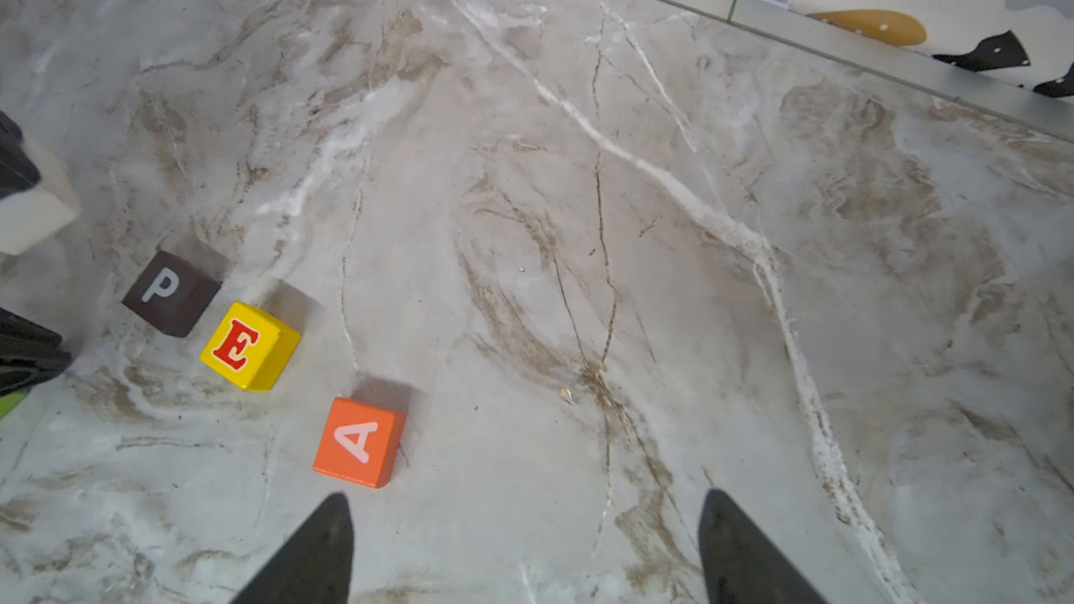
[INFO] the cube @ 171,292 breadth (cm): 3.4
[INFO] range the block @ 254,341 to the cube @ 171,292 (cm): 5.4
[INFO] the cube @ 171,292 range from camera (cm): 23.6
